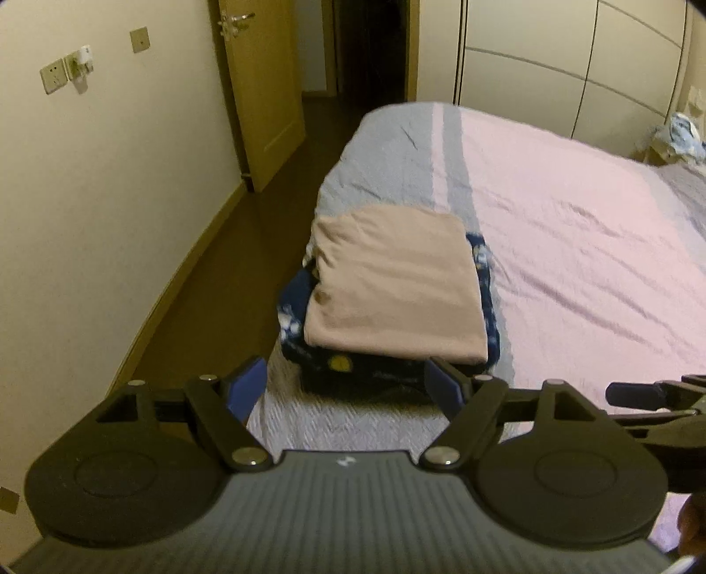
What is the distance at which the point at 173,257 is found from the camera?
1161mm

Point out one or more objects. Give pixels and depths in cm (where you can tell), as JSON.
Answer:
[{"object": "beige folded garment", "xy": [397, 282], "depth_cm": 36.9}, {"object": "wall sockets", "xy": [61, 76]}, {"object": "wardrobe", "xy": [551, 58], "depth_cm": 137.8}, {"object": "door", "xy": [260, 88], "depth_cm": 133.1}]

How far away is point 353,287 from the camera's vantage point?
0.359 m

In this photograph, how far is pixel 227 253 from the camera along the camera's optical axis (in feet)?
4.505

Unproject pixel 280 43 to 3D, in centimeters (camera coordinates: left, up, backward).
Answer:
(35.2, 126.0, -135.7)

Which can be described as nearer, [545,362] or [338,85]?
[545,362]

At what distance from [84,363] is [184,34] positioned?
4.019 feet

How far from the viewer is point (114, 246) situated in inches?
33.81

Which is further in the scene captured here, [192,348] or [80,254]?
[192,348]

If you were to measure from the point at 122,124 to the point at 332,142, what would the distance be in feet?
4.532

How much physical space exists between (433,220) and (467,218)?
26.2 cm

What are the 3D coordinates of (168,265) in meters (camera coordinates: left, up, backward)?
(0.698, 0.074, -1.139)

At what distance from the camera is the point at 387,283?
14.45 inches

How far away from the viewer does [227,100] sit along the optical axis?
1226mm

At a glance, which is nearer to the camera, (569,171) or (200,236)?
(569,171)

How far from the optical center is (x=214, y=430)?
0.221ft

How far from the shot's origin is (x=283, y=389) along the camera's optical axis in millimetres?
412

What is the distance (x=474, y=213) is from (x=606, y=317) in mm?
375
